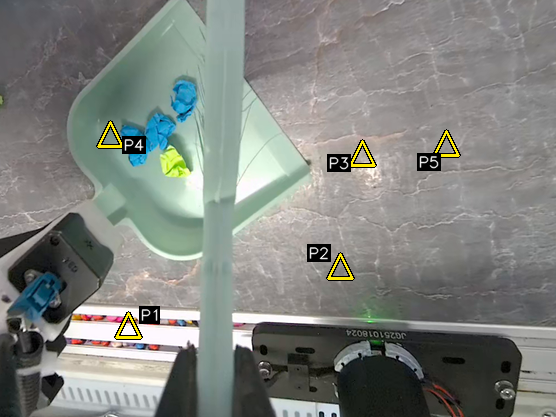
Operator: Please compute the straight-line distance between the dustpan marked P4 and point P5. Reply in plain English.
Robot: The Euclidean distance from the dustpan marked P4 to point P5 measures 236 mm.
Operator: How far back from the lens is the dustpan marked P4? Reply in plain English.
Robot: The camera is separated from the dustpan marked P4 by 271 mm.
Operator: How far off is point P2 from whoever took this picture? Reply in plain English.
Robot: Seen from the camera, point P2 lies at a depth of 311 mm.
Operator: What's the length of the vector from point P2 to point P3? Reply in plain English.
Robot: Point P2 and point P3 sit about 88 mm from each other.
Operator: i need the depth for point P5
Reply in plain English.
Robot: The depth of point P5 is 264 mm.
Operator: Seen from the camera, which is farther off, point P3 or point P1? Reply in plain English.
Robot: In terms of distance to the camera, between point P3 and point P1 the larger belongs to point P1.
